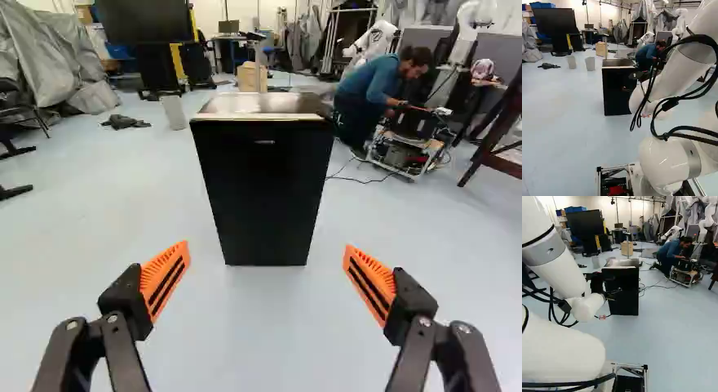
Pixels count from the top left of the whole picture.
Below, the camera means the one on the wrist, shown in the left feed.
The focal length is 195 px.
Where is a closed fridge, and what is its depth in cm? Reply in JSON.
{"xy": [262, 123], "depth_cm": 58.4}
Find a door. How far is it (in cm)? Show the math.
Position in the image: (262, 196)
Edges: (208, 193), (320, 193)
Apparent size = 320 - 208 = 112 px
Actual size ≈ 43.1 cm
Distance from the camera = focal length × actual size / apparent size = 195 × 43.1 / 112 = 75.0 cm
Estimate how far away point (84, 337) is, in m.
0.096
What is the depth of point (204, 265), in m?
1.075
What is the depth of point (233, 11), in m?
5.673
